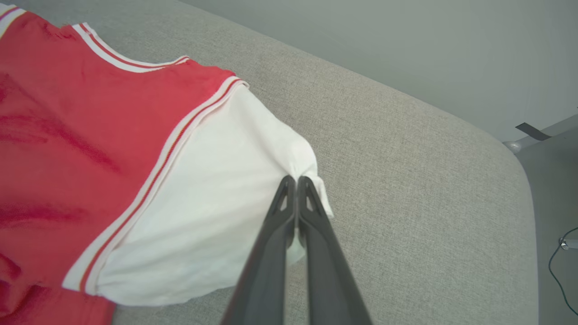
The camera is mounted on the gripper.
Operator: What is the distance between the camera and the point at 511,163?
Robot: 29.0 cm.
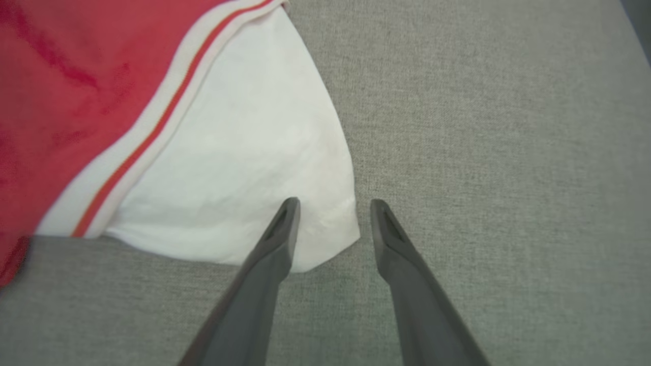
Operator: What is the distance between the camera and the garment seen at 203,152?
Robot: 12.0 cm.
